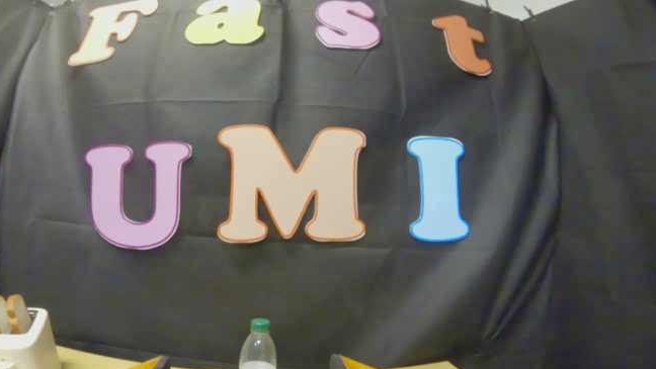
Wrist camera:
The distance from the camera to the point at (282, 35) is 84 cm.
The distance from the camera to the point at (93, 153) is 68 cm.
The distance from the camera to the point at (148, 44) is 76 cm.
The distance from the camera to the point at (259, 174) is 76 cm.
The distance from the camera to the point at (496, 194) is 89 cm.
